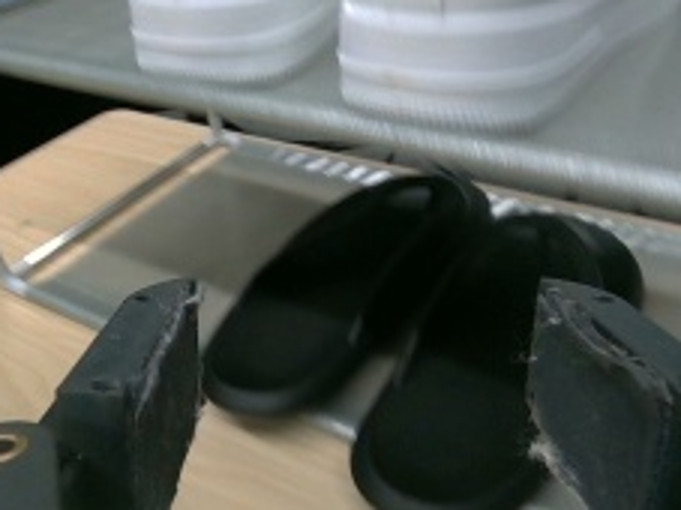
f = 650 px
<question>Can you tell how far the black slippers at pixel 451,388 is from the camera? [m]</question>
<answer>0.336 metres</answer>
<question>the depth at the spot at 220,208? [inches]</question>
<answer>21.6 inches</answer>
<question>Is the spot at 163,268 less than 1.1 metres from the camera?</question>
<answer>yes</answer>
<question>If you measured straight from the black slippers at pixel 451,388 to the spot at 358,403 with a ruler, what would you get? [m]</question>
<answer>0.057 metres</answer>
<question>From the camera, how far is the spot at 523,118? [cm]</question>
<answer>22.4 centimetres</answer>
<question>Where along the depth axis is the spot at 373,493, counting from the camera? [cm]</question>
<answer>29.3 centimetres</answer>
